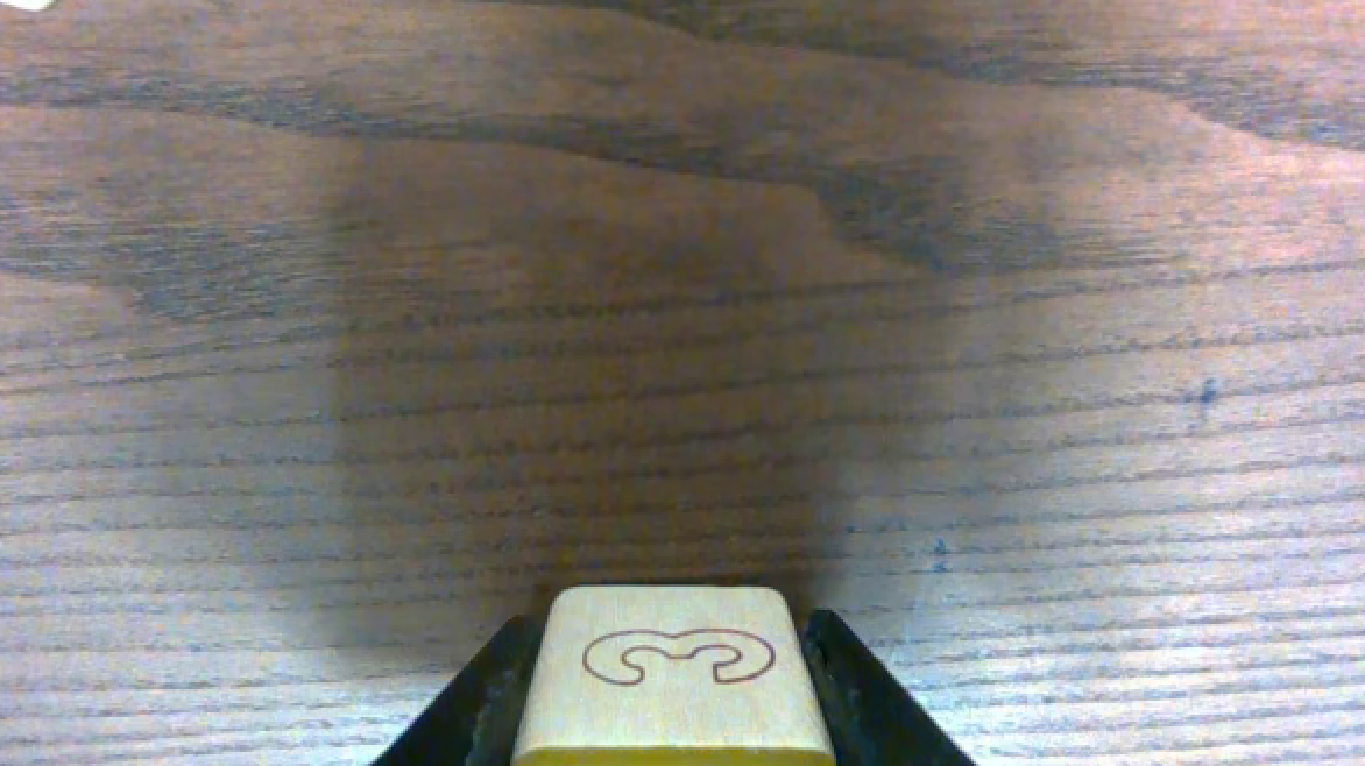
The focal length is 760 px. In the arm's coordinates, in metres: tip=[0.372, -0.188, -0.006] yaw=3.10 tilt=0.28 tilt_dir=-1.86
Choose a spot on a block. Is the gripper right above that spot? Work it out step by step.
Block: pixel (672, 725)
Where the gripper would land: (652, 660)
Gap right in the picture ≈ 0.001 m
Gap up in the picture ≈ 0.007 m, ignoring height (the point only appears below the landing spot because of the viewpoint)
Picture right, in the arm's axes = (cos(yaw), sin(yaw)) = (cos(3.10), sin(3.10)) = (-0.999, 0.042)
Picture up, in the arm's axes = (-sin(yaw), cos(yaw)) = (-0.042, -0.999)
Move = gap right × picture right + gap up × picture up = 0.001 × (-0.999, 0.042) + 0.007 × (-0.042, -0.999) = (-0.001, -0.007) m
Goal = tip + move = (0.372, -0.188) + (-0.001, -0.007) = (0.371, -0.195) m
Distance to move = √((-0.001)² + (-0.007)²) = 0.007 m
Lined up (within 0.02 m)? 0.007 < 0.02, so yes
